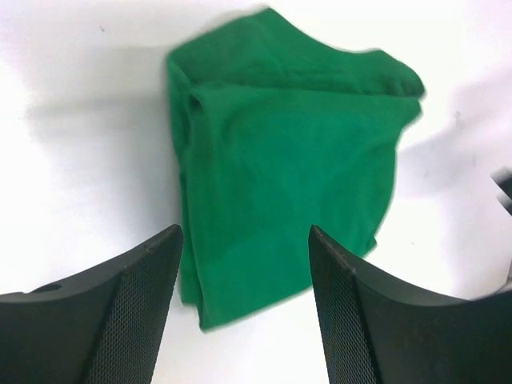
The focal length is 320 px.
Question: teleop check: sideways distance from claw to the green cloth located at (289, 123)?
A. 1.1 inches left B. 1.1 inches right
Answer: B

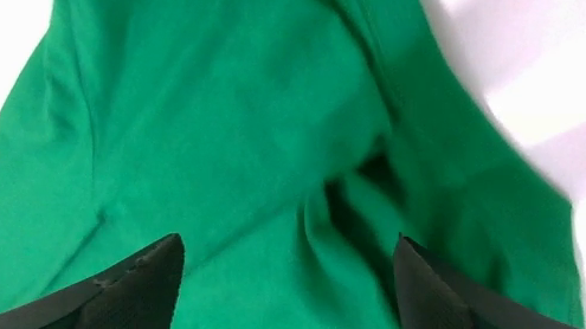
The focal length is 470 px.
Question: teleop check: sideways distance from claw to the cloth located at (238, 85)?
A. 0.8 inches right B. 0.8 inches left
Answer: B

